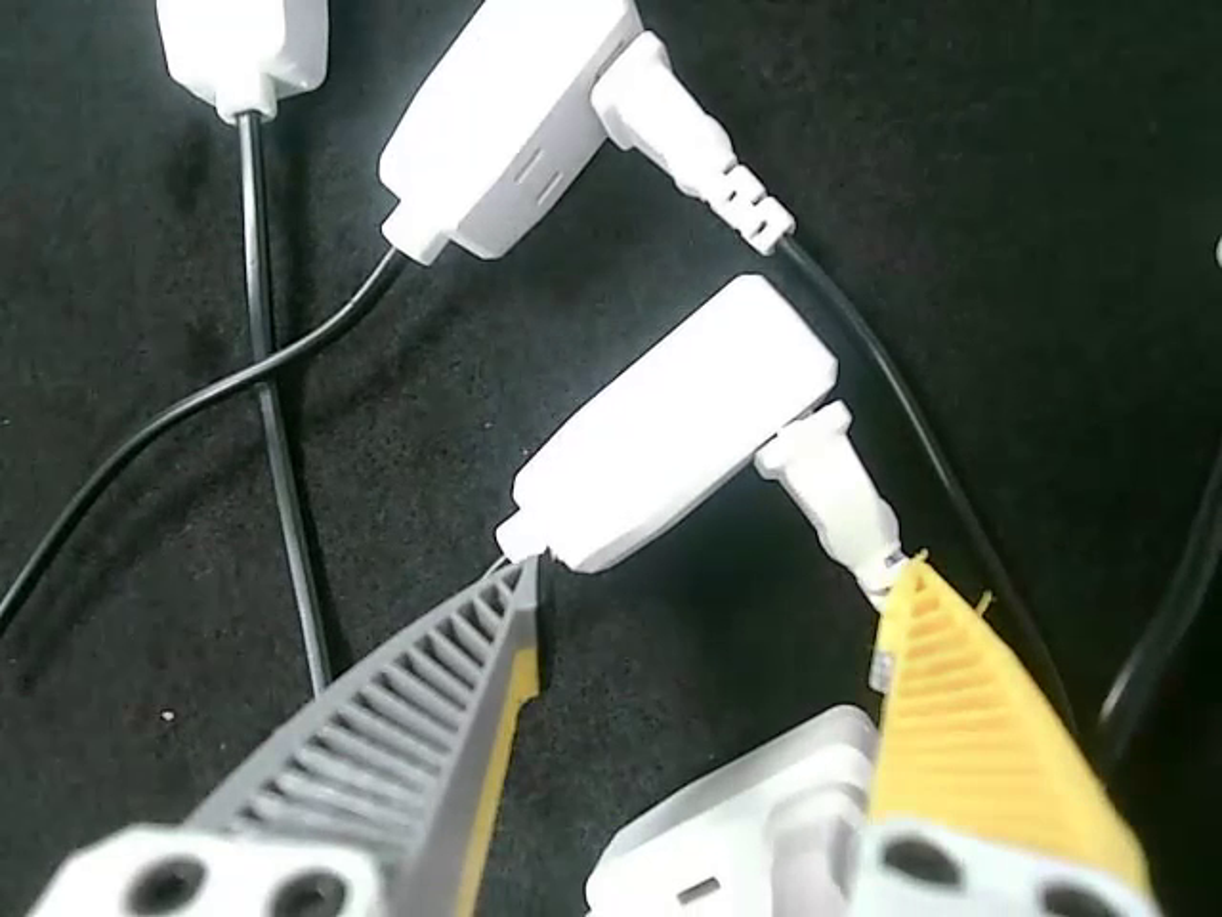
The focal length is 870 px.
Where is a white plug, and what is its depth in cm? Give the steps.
Position in the image: (237, 37)
Edges: (167, 62), (325, 62)
Size in pixels = 325 − 167 = 158 px
Physical size ≈ 3.0 cm
Depth = focal length × physical size ÷ size in pixels = 870 × 3.0 ÷ 158 = 16.5 cm
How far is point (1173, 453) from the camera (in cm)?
13.2
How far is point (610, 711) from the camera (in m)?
0.150
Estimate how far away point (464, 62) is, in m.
0.139
